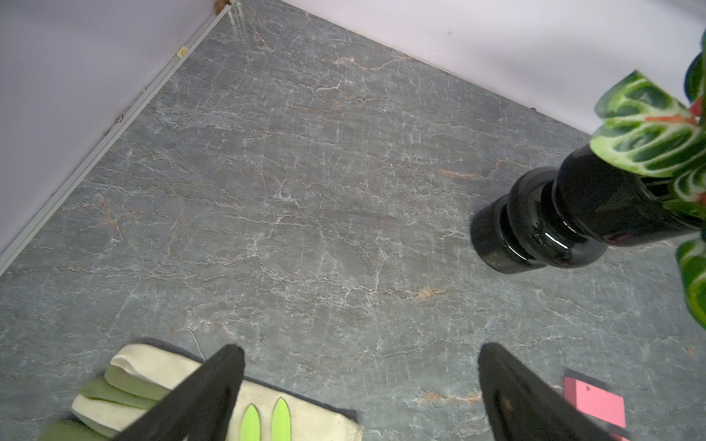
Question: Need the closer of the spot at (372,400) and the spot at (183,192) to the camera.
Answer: the spot at (372,400)

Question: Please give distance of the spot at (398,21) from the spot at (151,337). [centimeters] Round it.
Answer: 53 cm

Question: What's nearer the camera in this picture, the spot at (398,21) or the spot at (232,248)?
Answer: the spot at (232,248)

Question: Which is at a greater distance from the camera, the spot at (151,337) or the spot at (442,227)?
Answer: the spot at (442,227)

